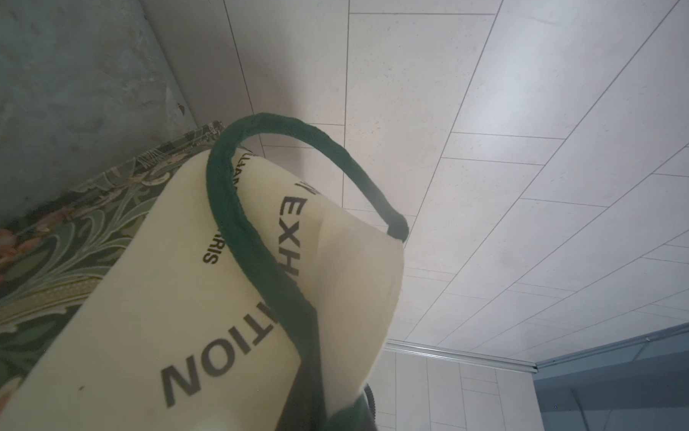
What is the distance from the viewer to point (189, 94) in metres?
0.30

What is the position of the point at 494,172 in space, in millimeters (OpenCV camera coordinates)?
(204, -54, 369)

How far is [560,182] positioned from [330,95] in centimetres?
32.9

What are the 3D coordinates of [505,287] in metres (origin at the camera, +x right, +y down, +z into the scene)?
(0.361, 0.152, 0.603)

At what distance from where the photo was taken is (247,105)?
31.9cm

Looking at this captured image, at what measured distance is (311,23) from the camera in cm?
25.0

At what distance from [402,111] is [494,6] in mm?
112

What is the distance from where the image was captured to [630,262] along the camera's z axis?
19.17 inches

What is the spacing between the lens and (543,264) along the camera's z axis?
1.709 feet

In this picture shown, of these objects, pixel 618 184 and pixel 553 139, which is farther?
pixel 618 184

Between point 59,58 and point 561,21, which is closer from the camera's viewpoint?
point 59,58

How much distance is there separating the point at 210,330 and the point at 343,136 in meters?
0.29

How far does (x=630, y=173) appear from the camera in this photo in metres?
0.35

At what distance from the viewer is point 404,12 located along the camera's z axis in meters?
0.24

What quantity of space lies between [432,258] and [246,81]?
45.7cm

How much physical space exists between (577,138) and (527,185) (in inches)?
2.97

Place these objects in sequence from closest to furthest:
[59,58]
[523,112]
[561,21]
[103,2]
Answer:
[59,58], [103,2], [561,21], [523,112]

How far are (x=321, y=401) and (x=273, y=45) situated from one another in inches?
11.71

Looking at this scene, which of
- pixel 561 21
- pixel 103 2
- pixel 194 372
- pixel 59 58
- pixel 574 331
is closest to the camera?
pixel 194 372

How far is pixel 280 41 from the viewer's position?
0.26m

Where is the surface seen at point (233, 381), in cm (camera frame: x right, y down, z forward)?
(-4.0, 5.6, 8.8)

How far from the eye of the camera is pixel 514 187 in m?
0.38

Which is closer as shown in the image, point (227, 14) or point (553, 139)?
point (227, 14)
